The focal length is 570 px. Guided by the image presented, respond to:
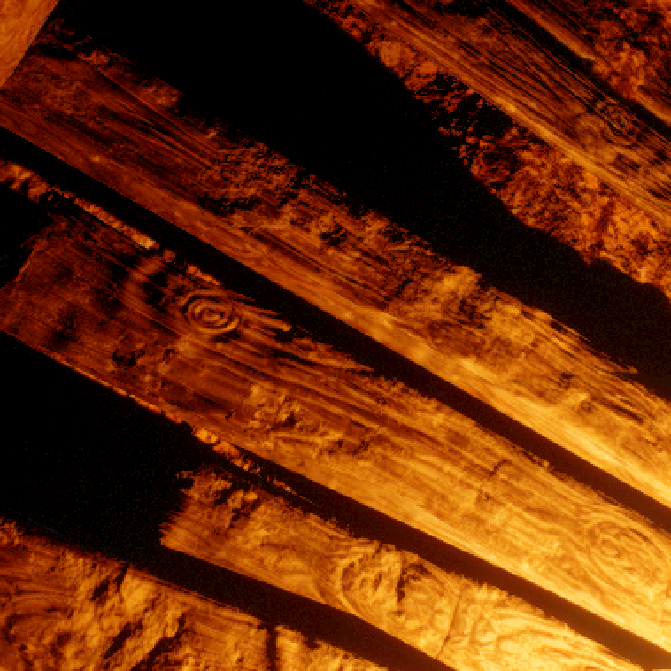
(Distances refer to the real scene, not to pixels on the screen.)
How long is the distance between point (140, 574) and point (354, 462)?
1.38 feet

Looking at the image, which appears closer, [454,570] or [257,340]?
[257,340]

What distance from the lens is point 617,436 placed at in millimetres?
1369

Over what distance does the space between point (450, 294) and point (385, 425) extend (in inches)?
12.6

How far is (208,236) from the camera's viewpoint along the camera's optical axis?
1106 millimetres

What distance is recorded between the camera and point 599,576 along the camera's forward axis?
133 centimetres

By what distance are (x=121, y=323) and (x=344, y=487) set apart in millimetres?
526

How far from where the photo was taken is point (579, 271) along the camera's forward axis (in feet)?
5.25

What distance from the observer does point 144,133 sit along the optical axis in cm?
105

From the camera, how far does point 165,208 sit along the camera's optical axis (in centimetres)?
108

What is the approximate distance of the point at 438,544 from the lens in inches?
59.2

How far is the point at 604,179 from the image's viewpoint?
151 centimetres

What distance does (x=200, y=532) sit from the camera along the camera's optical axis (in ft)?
3.43

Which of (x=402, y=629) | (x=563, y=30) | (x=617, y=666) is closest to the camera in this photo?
(x=402, y=629)

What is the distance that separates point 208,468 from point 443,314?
1.88ft

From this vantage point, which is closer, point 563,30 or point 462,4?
point 462,4

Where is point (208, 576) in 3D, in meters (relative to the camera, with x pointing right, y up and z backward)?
(-0.30, -0.56, -1.44)

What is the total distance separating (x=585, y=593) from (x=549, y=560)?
0.12m

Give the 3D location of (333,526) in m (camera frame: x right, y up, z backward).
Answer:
(0.00, -0.36, -1.14)

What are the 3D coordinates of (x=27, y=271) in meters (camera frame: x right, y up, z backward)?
(-0.53, 0.11, -0.97)

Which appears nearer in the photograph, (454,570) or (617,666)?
(454,570)

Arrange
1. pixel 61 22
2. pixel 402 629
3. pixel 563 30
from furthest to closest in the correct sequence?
pixel 563 30 > pixel 402 629 > pixel 61 22

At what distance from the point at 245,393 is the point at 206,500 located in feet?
0.64
